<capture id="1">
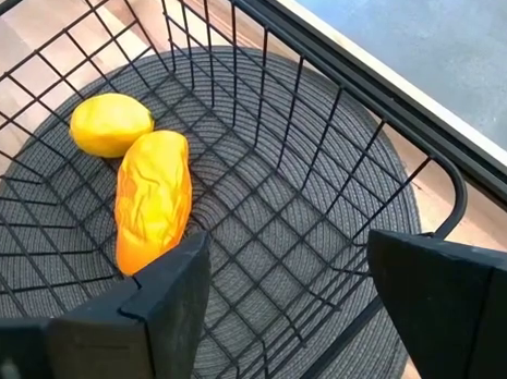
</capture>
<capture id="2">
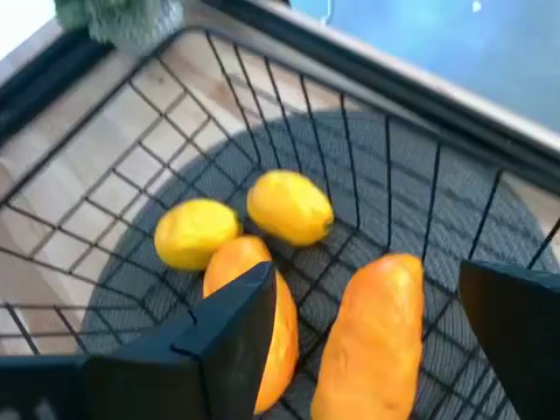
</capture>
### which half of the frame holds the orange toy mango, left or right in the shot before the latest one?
left

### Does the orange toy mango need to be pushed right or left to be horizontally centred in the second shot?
left

